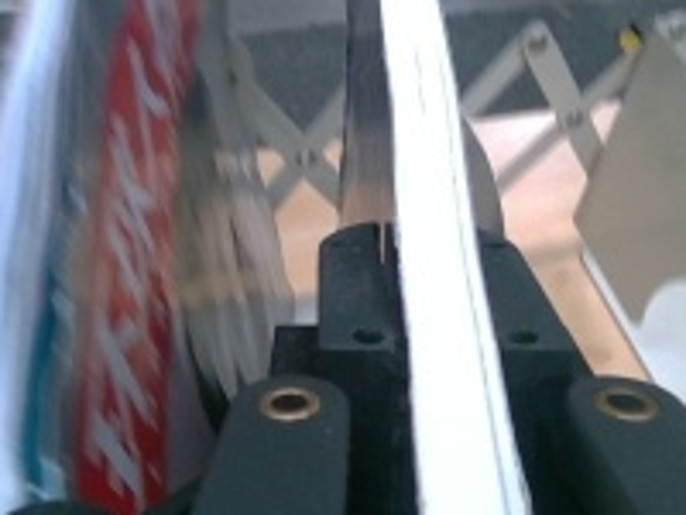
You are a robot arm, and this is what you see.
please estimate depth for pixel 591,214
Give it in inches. About 16.1 inches
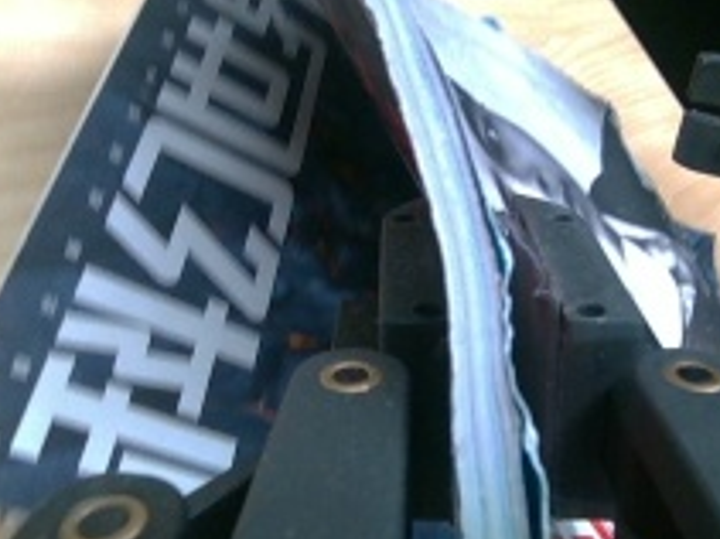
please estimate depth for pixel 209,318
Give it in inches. About 6.6 inches
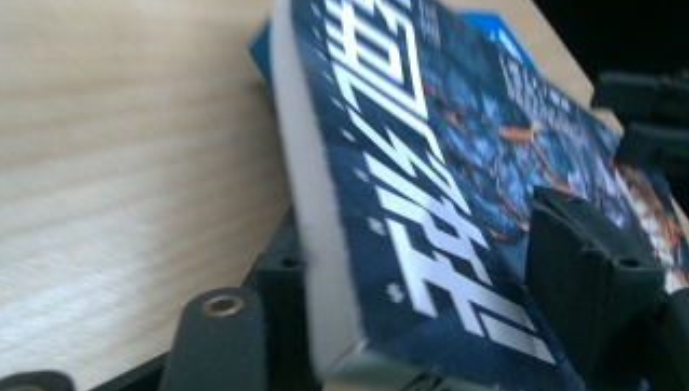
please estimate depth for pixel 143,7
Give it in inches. About 7.3 inches
